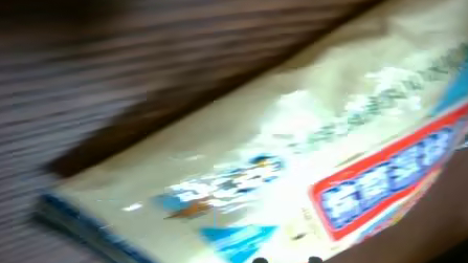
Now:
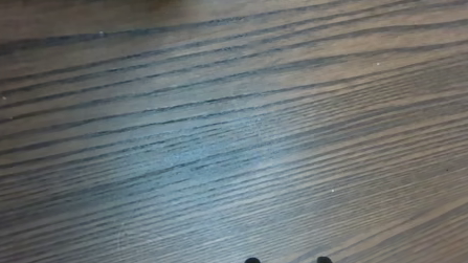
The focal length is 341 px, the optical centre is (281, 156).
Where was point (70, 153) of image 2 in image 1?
out of view
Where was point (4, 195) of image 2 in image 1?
out of view
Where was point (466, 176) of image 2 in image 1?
hidden
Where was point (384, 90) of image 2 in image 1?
out of view
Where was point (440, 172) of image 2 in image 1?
hidden
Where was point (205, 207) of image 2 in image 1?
out of view
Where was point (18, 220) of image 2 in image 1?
out of view
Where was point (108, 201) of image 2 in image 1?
out of view
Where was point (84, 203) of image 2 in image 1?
out of view
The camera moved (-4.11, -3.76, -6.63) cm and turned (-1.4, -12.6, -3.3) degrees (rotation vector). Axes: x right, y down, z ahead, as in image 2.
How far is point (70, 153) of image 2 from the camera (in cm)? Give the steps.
In image 1: out of view, so can't triangulate
Estimated depth ≈ 13.0 cm
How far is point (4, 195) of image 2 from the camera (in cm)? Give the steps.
In image 1: out of view, so can't triangulate
Estimated depth ≈ 13.1 cm
